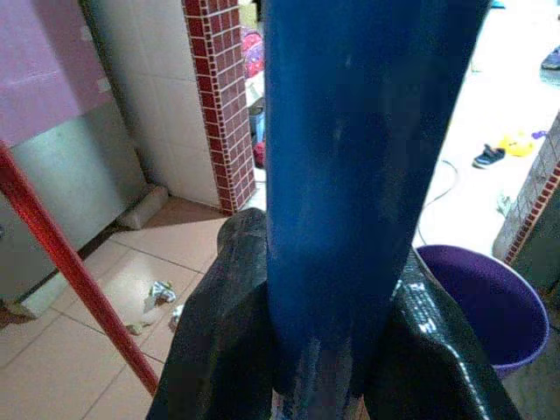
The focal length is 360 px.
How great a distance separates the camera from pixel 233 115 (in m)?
1.150

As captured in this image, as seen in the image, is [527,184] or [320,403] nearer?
[320,403]

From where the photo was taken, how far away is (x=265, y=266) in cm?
6.5

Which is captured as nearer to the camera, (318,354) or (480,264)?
(318,354)

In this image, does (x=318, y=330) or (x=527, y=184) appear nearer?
(x=318, y=330)

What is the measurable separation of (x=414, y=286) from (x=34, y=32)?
3.615 ft

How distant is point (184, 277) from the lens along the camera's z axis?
110.9 cm

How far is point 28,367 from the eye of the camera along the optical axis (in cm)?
91.6

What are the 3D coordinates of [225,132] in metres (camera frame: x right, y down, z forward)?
(-0.176, -0.225, 1.129)

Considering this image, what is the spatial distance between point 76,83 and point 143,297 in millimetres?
636

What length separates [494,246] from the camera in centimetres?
113.2

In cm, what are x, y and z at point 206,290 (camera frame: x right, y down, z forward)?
(-1.3, 1.5, 6.2)

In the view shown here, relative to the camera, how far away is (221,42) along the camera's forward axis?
1.007m

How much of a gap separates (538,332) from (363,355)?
75.8cm

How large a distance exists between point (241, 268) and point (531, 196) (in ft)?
3.612

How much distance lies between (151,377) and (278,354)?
0.535 metres

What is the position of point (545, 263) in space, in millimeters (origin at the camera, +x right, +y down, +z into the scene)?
(710, 162, 956)

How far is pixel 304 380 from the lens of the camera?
0.065m

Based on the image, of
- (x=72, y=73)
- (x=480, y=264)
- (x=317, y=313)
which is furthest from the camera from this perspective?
(x=72, y=73)

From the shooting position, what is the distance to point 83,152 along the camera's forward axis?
1.044 meters

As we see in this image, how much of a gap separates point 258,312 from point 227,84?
1.103 metres

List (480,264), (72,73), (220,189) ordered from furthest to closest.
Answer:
(220,189) > (72,73) > (480,264)

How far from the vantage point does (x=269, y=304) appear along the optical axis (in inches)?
2.43
